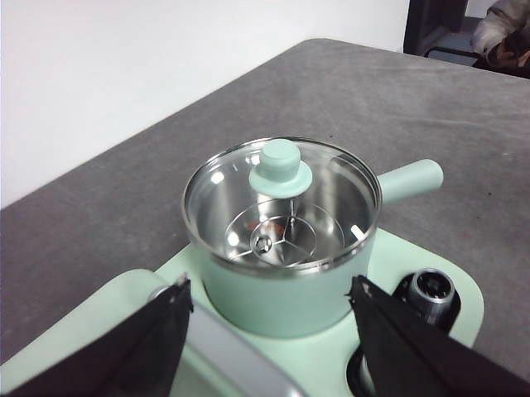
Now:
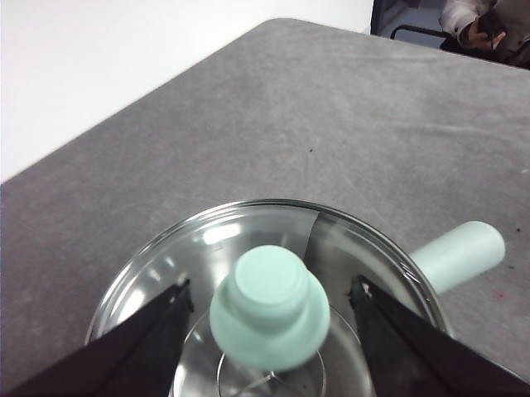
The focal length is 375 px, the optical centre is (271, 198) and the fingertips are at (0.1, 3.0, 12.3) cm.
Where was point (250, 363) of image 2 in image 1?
[269, 193]
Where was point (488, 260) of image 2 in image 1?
[430, 182]
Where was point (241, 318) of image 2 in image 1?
[266, 175]
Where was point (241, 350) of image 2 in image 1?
[265, 189]
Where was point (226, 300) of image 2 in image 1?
[258, 170]
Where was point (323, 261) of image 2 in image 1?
[323, 182]
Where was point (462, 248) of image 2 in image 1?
[413, 174]
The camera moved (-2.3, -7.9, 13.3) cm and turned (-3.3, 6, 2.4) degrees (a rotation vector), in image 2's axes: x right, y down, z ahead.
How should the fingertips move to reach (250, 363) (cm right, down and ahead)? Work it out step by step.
Same point in image 1: (269, 193)
Lens distortion: small
With the camera's turn undone = (269, 193) rotated by (3.3, -6, -2.4) degrees = (229, 172)
Shift in y = 172 − 363 = -191 px
Pixels from centre = 172 − 198 = -26 px
Depth = (focal length × move down − pixels from centre × move ahead) ÷ shift = (375 × (-7.9) − (-26) × 13.3) ÷ (-191) = (-2962.5 − (-345.8)) ÷ (-191) = -2616.7 ÷ (-191) = 13.7 cm
Right of the camera = (x − centre x) × depth ÷ focal length = (250 − 271) × 13.7 ÷ 375 = -0.8 cm
Down from the camera = (y − centre y) × depth ÷ focal length = (363 − 198) × 13.7 ÷ 375 = 6.0 cm
From the fingertips = (right, down, depth) − fingertips = (-0.8, 6.0, 13.7) − (0.1, 3.0, 12.3) = (-0.9, 3.0, 1.4) cm
Between the fingers? no
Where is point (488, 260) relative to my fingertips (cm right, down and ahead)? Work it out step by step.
Same point in image 1: (430, 182)
Lens distortion: small
With the camera's turn undone = (430, 182) rotated by (3.3, -6, -2.4) degrees = (385, 156)
Shift in y = 156 − 260 = -104 px
Pixels from centre = 156 − 198 = -42 px
Depth = (focal length × move down − pixels from centre × move ahead) ÷ shift = (375 × (-7.9) − (-42) × 13.3) ÷ (-104) = (-2962.5 − (-558.6)) ÷ (-104) = -2403.9 ÷ (-104) = 23.1 cm
Right of the camera ≈ 13.2 cm
Down from the camera ≈ 3.8 cm
From the fingertips = (right, down, depth) − fingertips = (13.2, 3.8, 23.1) − (0.1, 3.0, 12.3) = (13.1, 0.8, 10.8) cm
Between the fingers? no
